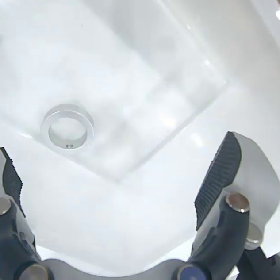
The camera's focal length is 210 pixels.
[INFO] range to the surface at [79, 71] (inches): 7.3
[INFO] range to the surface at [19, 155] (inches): 8.9
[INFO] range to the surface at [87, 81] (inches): 7.6
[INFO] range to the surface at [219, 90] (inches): 8.6
